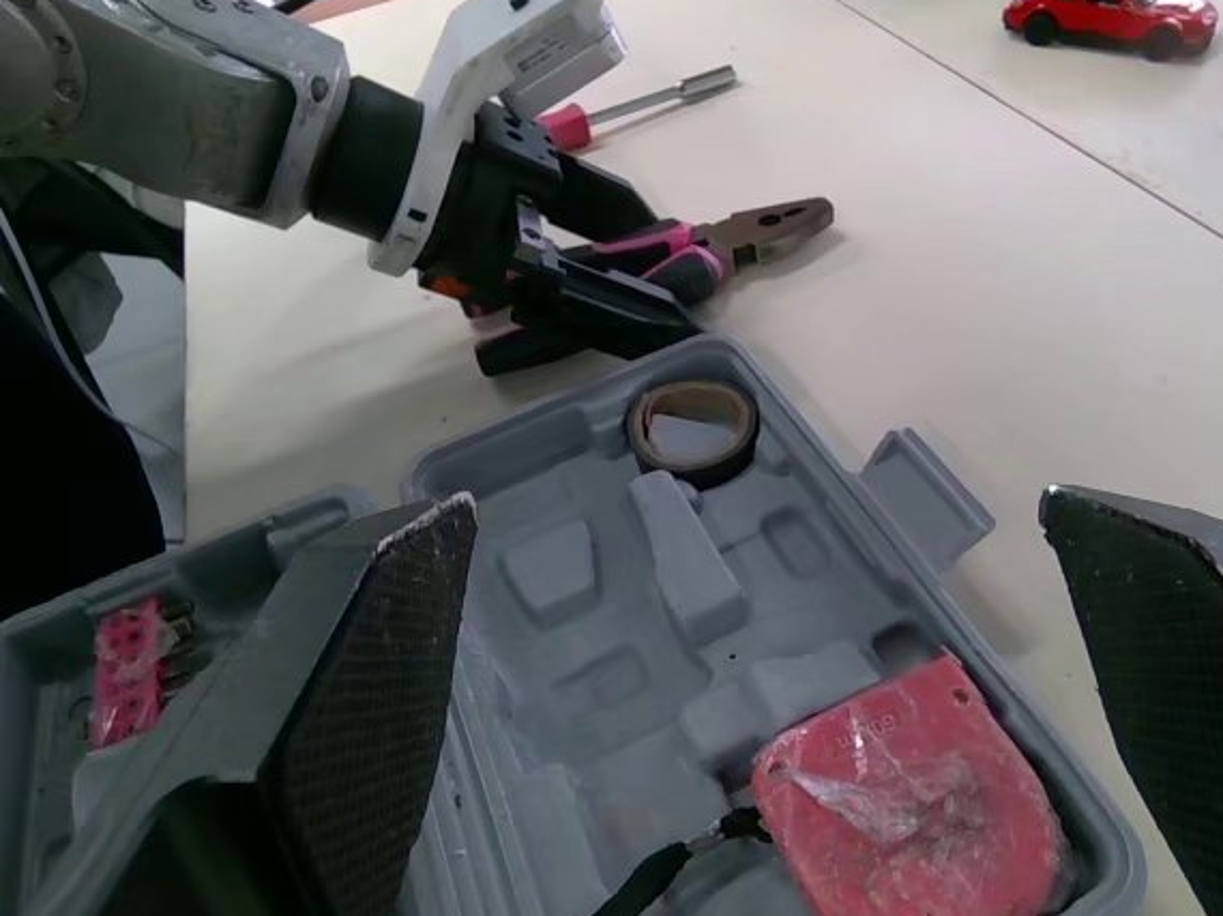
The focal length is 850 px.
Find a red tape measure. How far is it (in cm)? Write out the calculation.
Position in the image: (910, 790)
Endpoints: (805, 892), (1027, 762)
Span in pixels = √((1027 − 805)² + (892 − 762)²) = 257 px
Physical span ≈ 5.5 cm
Depth = focal length × physical span ÷ span in pixels = 850 × 5.5 ÷ 257 = 18.2 cm
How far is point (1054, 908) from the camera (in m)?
0.168
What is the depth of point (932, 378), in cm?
28.0
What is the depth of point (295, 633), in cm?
6.5
